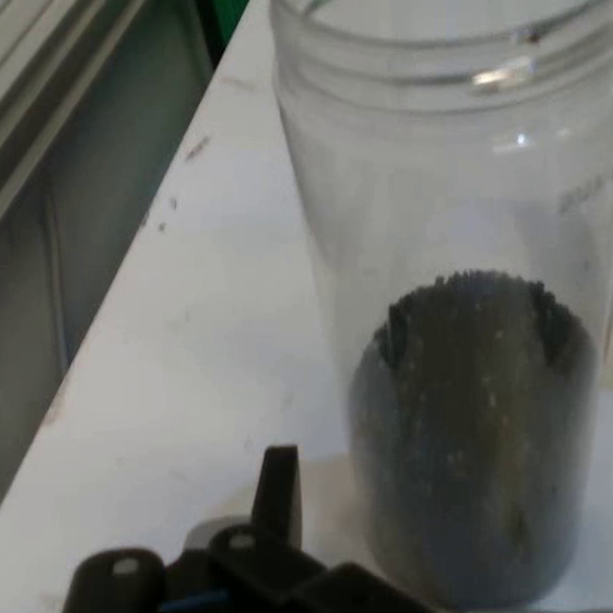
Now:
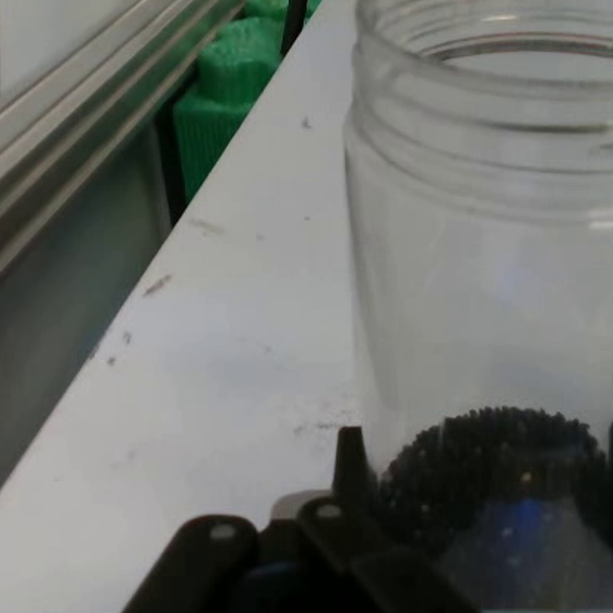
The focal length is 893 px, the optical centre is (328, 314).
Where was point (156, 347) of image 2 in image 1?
[200, 211]
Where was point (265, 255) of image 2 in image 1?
hidden
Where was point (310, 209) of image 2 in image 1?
hidden
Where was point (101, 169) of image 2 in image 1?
[134, 23]
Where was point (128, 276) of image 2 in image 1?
[176, 124]
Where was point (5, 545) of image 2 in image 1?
[87, 401]
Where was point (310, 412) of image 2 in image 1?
hidden
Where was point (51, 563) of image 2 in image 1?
[127, 414]
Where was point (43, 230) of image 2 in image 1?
[86, 94]
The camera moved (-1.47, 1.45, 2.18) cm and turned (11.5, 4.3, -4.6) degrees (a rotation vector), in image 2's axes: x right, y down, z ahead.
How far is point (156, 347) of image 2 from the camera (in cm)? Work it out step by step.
Same point in image 1: (200, 211)
Lens distortion: small
With the camera's turn undone = (200, 211) rotated by (-11.5, -4.3, 4.6) degrees = (133, 378)
Parallax in y = 378 - 347 = 31 px
Pixels from centre = 378 - 314 = 64 px
Depth = (focal length * move down - pixels from centre * move ahead) / parallax = (893 * 1.45 - 64 * 2.18) / 31 = (1294.85 - 139.52) / 31 = 1155.33 / 31 = 37.3 cm
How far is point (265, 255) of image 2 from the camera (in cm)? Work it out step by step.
Same point in image 1: hidden, so can't triangulate
Estimated depth ≈ 42.7 cm
